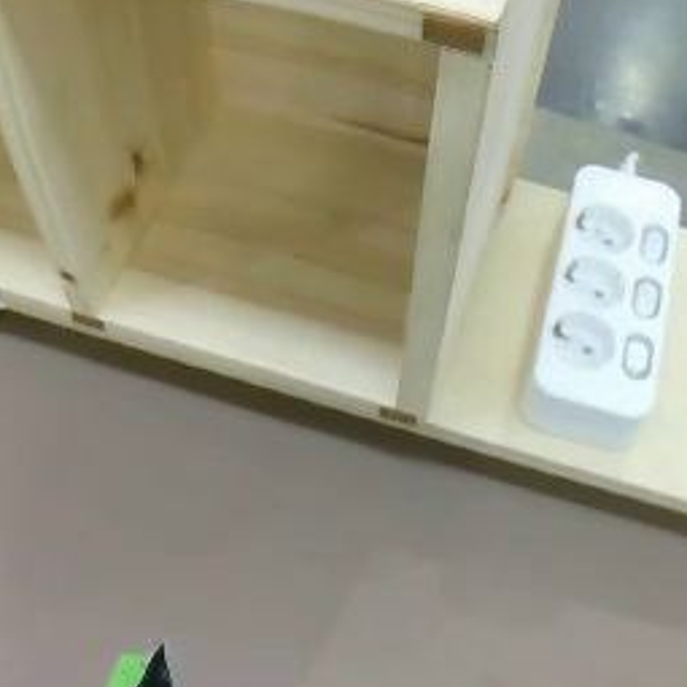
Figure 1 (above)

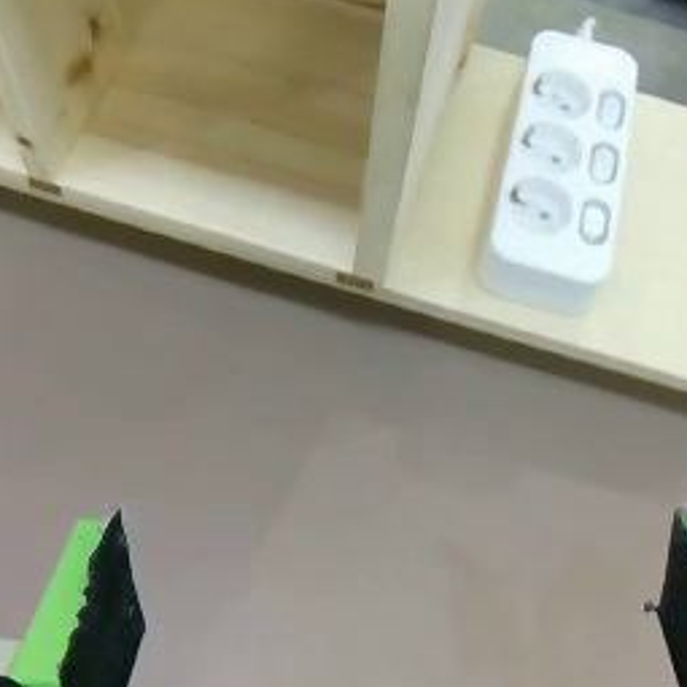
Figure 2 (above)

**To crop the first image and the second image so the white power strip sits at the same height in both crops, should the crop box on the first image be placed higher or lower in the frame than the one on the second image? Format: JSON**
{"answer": "lower"}

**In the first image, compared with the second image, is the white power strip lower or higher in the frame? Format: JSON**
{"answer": "lower"}

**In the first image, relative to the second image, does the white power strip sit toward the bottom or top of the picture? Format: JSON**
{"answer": "bottom"}

